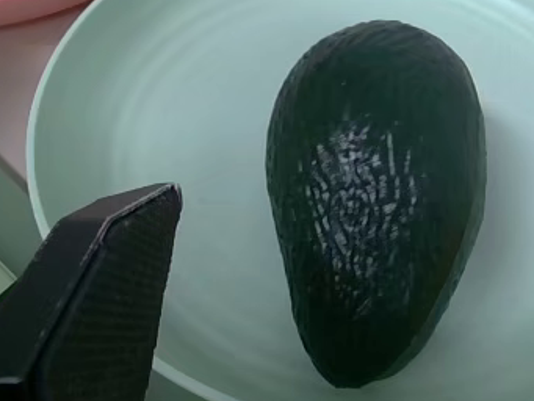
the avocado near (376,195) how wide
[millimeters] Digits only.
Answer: 51
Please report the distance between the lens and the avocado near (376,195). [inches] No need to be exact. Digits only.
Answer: 5
